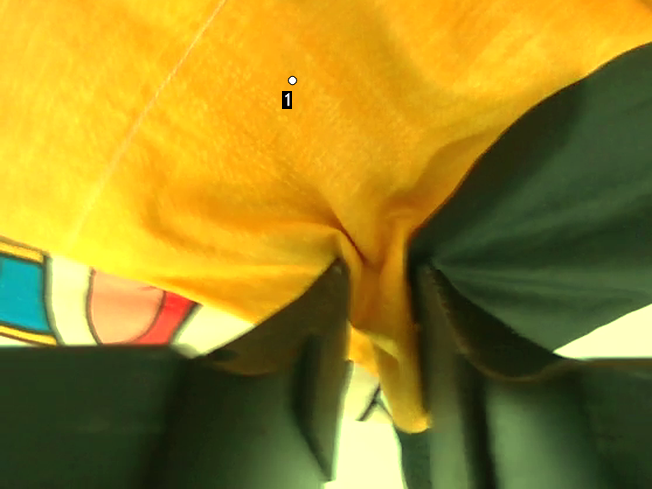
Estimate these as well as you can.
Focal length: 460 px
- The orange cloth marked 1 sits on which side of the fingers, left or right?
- left
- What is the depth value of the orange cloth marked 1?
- around 114mm
